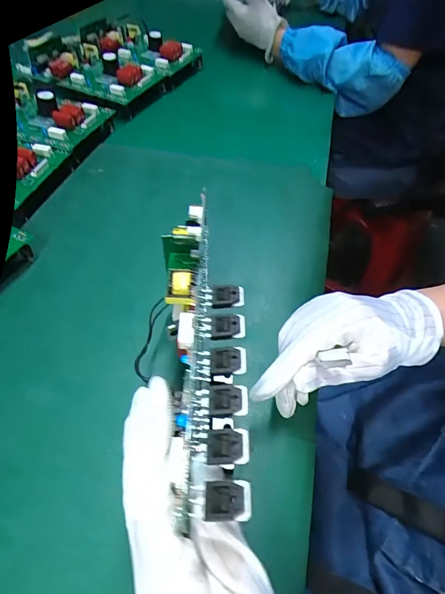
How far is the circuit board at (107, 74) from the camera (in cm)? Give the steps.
Edges: (26, 38), (178, 86)
Real size ≈ 27.5 cm
Apparent size = √((178 - 26)² + (86 - 38)²) = 159 px
Focal length ≈ 370 px
Distance = focal length × real size / apparent size = 370 × 27.5 / 159 = 64.0 cm
